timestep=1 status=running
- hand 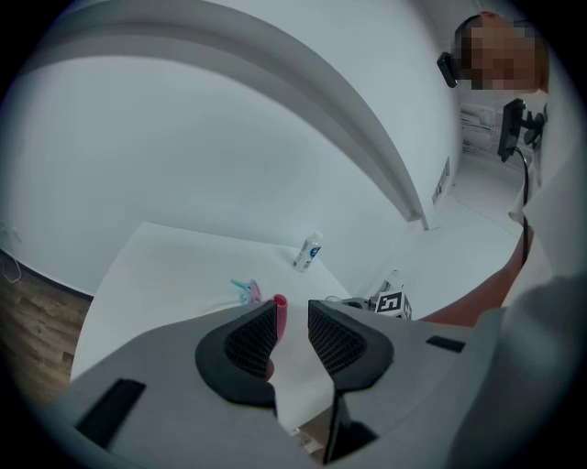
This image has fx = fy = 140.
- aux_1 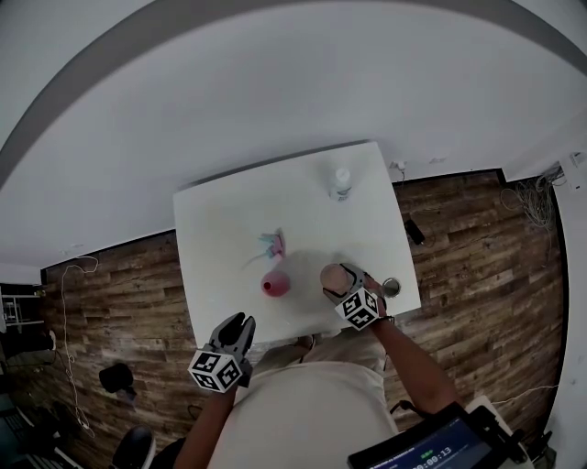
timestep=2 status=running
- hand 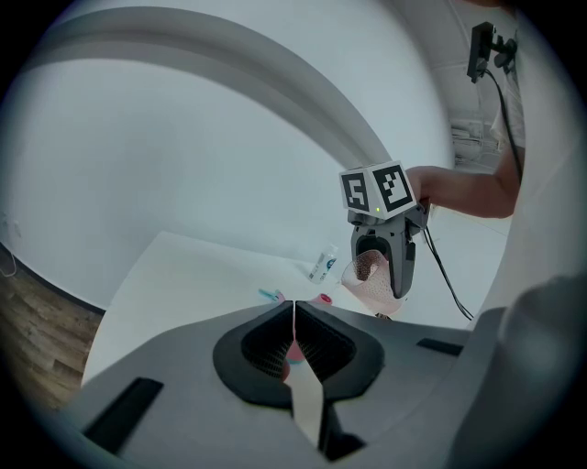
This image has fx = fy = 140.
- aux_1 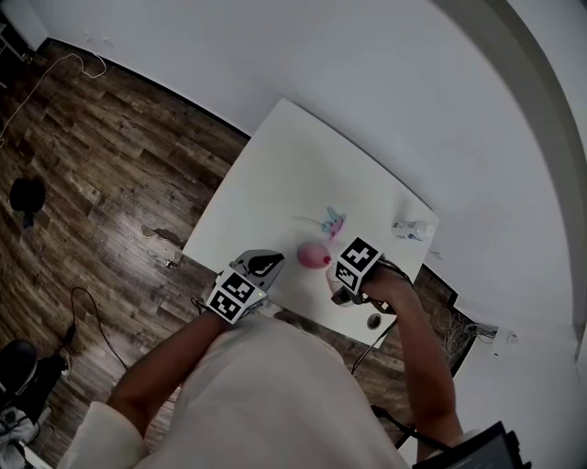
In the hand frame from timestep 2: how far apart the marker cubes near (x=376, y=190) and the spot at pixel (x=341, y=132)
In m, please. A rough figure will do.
0.67
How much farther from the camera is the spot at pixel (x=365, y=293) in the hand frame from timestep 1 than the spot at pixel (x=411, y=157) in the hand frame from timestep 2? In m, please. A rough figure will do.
1.11
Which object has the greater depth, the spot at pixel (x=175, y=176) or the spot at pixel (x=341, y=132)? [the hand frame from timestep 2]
spot at pixel (x=341, y=132)
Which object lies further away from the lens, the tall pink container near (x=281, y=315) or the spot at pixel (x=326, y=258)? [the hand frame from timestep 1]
spot at pixel (x=326, y=258)
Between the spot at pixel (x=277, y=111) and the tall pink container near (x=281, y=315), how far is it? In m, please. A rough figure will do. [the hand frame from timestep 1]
0.64
